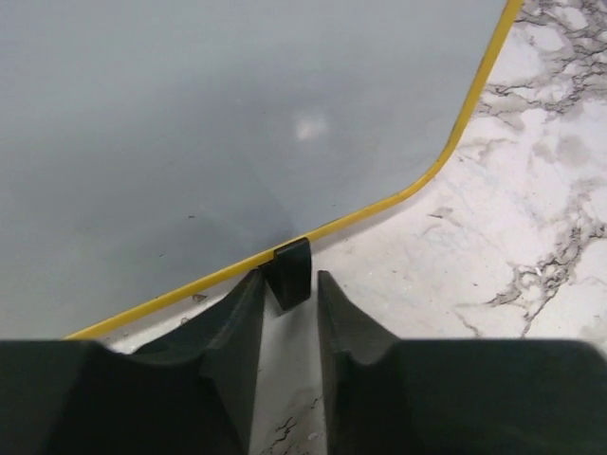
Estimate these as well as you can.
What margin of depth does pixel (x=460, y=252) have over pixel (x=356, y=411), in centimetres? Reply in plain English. I'd say 12.6 centimetres.
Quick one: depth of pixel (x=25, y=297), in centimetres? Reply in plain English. It's 8.9 centimetres away.
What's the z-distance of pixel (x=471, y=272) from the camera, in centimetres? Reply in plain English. 18.1 centimetres or so.
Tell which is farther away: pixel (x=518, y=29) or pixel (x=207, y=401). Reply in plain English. Probably pixel (x=518, y=29).
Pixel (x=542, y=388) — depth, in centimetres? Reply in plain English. Close to 3.2 centimetres.
